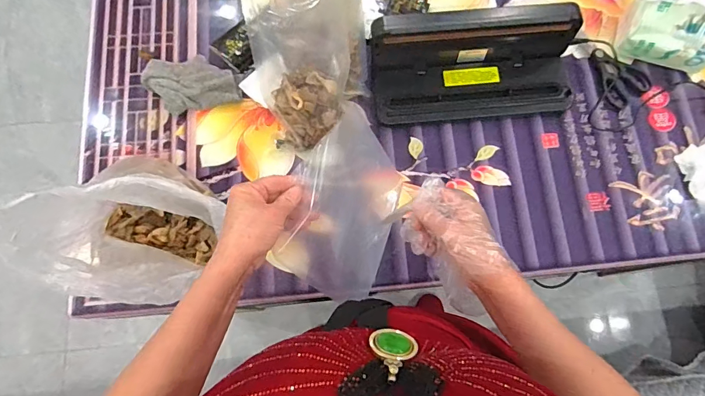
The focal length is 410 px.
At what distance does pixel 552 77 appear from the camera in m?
0.73

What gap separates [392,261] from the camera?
0.69 meters

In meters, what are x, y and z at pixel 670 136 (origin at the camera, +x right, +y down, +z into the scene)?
(0.570, -0.110, 0.709)

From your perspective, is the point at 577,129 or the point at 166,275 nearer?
the point at 166,275

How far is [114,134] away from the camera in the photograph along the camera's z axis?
29.93 inches

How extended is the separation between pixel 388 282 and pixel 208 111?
43.9cm

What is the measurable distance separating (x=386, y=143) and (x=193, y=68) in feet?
1.21

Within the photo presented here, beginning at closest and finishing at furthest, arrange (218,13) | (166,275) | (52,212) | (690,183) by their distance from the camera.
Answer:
(52,212)
(166,275)
(690,183)
(218,13)

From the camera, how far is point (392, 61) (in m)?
0.75

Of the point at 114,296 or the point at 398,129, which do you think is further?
the point at 398,129

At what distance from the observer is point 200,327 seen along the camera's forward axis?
0.40 m

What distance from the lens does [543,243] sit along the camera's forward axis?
0.67 metres

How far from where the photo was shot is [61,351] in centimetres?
133.2

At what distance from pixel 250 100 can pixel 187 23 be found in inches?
8.30

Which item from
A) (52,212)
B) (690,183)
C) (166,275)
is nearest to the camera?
(52,212)

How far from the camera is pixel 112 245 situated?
24.48 inches

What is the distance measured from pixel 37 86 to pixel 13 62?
114 mm

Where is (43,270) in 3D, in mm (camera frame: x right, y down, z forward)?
(-314, 75, 440)

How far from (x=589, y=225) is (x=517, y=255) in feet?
0.44

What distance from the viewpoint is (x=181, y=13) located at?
819 millimetres

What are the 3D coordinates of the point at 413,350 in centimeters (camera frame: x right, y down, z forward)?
(4.5, 11.0, 29.1)

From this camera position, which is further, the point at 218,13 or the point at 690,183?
the point at 218,13

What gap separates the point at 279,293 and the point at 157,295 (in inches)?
8.61
